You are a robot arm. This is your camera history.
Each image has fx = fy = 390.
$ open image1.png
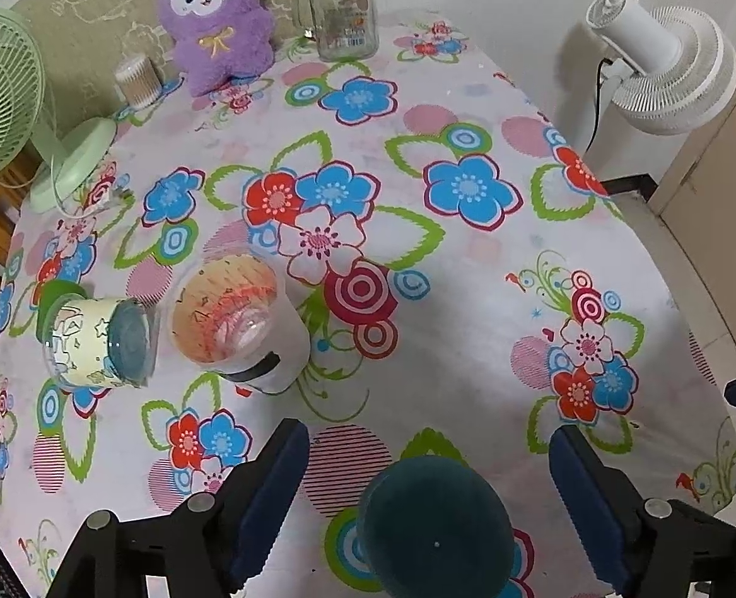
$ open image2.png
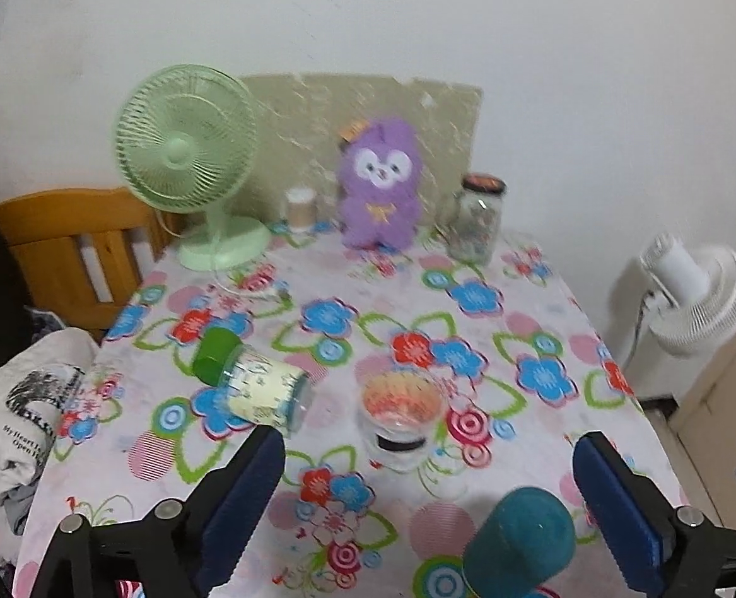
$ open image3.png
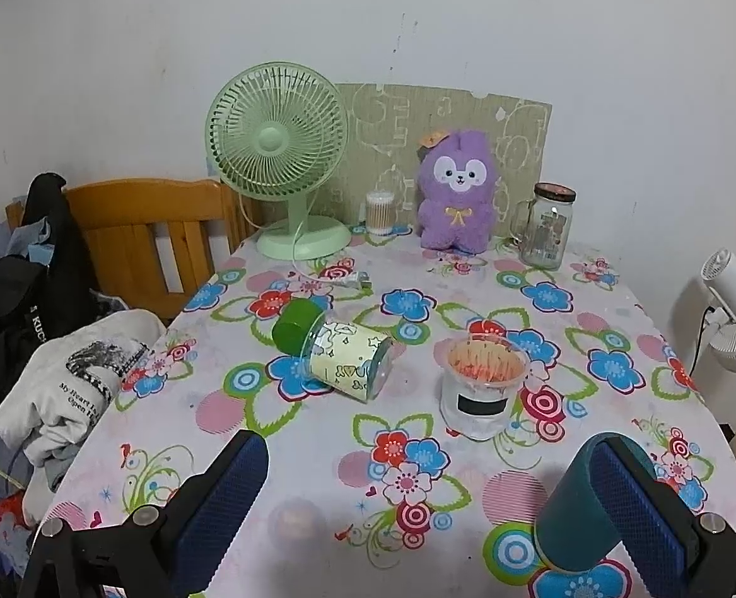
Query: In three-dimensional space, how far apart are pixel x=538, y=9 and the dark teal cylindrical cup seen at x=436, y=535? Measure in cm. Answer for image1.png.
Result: 78.1
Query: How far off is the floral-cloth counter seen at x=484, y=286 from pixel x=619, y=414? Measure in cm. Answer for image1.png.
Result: 13.1
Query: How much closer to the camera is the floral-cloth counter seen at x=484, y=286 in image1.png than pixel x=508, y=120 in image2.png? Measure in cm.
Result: 36.2
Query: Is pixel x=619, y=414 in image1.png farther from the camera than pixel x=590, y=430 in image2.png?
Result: No
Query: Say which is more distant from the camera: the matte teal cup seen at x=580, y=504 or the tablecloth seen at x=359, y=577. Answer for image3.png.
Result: tablecloth
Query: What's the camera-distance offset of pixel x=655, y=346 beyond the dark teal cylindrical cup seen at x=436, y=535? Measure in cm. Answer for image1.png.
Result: 11.8
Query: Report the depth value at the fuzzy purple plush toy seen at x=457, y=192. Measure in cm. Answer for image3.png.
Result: 62.6
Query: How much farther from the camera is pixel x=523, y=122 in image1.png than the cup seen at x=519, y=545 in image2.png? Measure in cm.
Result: 16.5
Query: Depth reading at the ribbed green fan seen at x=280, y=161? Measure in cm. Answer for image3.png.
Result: 52.4
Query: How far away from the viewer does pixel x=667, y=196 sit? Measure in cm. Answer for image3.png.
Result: 63.3
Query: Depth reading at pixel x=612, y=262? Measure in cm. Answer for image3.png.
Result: 73.7
